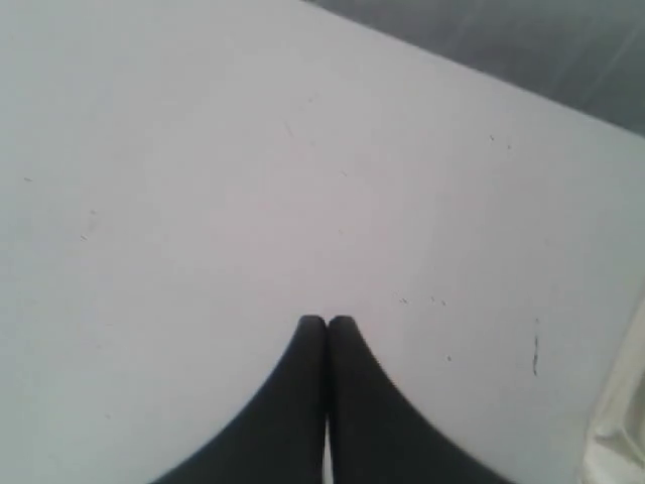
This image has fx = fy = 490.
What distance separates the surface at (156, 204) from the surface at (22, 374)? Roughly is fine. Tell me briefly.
About 0.14 m, straight-line.
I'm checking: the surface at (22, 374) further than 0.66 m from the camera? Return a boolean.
False
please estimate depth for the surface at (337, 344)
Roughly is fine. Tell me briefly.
Somewhere near 0.10 m.
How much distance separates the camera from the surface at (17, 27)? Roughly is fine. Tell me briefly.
Around 0.45 m.
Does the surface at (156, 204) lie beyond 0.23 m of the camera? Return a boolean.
True
